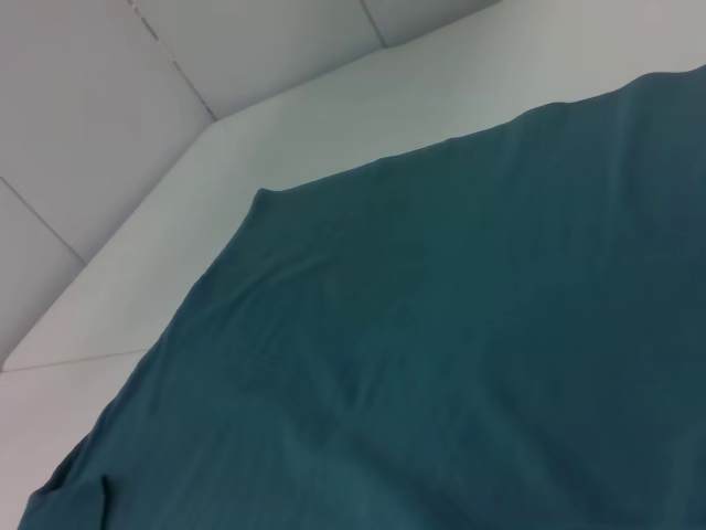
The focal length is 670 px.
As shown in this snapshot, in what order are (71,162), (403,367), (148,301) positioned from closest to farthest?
(403,367) → (148,301) → (71,162)

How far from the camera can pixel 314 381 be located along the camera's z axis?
0.485 m

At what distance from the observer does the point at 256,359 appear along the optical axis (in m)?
0.556

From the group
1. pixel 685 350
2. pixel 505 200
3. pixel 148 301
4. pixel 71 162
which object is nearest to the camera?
pixel 685 350

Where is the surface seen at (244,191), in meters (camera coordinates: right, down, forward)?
(-0.157, -0.105, 0.910)

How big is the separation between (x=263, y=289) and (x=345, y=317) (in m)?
0.144

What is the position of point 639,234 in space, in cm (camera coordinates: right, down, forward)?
(17.3, -2.1, 41.6)

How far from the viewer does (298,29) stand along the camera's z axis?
1.101 meters

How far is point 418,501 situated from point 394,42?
0.817m

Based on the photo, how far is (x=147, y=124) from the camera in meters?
1.247

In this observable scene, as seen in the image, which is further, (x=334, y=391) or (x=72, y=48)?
(x=72, y=48)

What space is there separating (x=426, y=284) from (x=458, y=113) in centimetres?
28.0

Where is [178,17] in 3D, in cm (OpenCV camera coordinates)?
(-32.8, -45.6, 122.2)

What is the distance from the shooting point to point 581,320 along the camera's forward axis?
0.387 meters

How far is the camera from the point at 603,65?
0.613 meters

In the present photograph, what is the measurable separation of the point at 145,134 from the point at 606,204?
0.986 metres

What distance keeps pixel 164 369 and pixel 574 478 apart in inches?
16.71

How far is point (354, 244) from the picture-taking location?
61.1 cm

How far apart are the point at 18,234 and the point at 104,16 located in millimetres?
435

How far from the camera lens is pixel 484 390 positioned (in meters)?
0.385

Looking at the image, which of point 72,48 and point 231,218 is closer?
point 231,218

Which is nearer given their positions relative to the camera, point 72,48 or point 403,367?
point 403,367

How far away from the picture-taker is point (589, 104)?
0.568m
